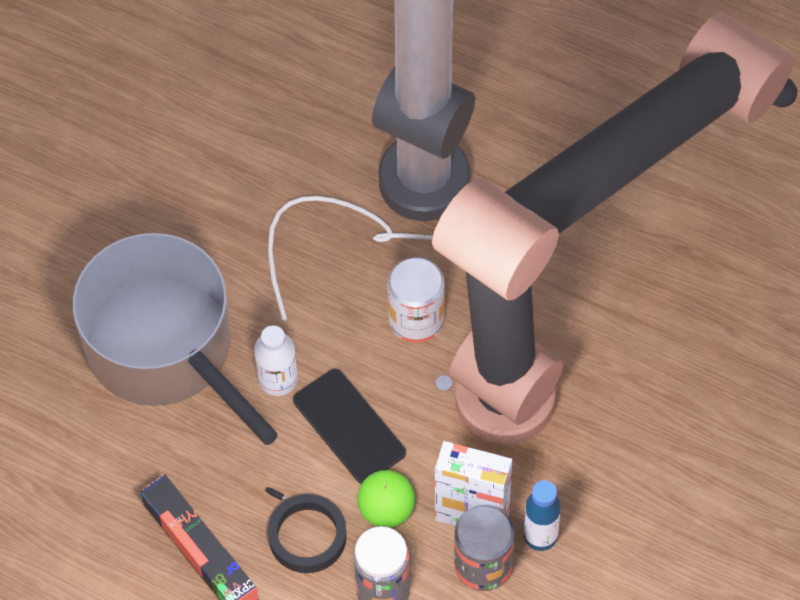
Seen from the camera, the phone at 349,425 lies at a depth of 11.4ft.
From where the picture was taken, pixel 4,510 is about 11.2ft away.
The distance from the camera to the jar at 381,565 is 10.6ft.
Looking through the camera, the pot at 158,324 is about 11.6ft away.
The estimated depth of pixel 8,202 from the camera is 12.0ft.
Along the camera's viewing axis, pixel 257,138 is 12.1ft out.
